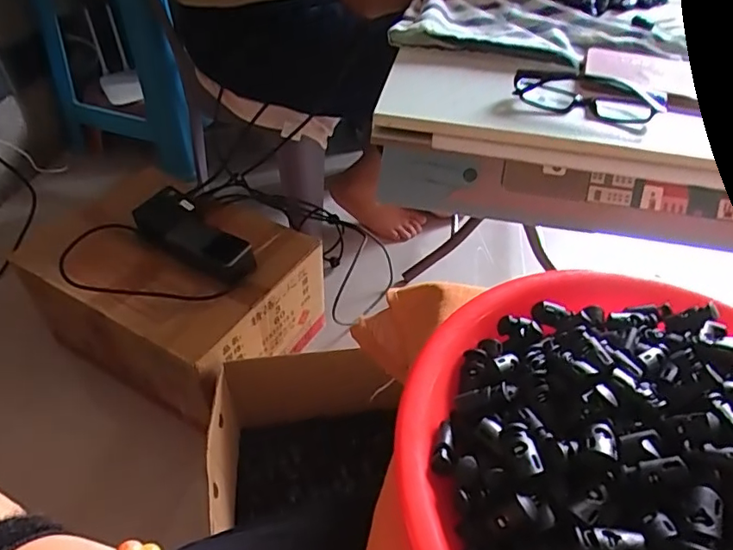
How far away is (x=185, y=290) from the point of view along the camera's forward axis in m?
0.769

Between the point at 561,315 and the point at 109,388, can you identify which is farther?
the point at 109,388

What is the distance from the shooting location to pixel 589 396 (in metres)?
0.266

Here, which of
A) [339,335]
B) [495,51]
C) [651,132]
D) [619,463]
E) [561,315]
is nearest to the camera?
[619,463]

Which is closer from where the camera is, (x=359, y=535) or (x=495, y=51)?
(x=359, y=535)

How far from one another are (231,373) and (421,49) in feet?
1.548

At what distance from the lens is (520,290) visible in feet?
1.132

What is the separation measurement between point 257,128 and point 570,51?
1.727 ft

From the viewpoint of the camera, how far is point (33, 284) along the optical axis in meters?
0.795

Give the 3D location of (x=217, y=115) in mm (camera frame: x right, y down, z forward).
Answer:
(-264, -283, 973)

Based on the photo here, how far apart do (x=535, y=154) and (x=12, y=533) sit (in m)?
0.474

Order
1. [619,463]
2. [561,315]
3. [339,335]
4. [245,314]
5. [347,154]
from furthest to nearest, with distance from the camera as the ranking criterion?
[347,154], [339,335], [245,314], [561,315], [619,463]

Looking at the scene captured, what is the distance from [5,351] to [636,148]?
114.5cm

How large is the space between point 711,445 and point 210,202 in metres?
0.825

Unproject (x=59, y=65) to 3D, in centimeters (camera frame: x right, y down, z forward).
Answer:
(-61.3, -41.7, 109.5)

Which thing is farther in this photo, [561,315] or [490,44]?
[490,44]

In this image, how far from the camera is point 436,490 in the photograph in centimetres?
25.6

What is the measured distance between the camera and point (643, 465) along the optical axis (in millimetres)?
237

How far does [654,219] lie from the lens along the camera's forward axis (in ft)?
1.968

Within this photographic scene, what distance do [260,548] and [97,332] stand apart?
1.851 ft

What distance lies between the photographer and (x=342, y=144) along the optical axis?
1.357 metres

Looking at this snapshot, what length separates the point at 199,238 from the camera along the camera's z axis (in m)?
0.767

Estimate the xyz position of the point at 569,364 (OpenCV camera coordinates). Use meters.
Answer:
(0.104, 0.046, 0.282)
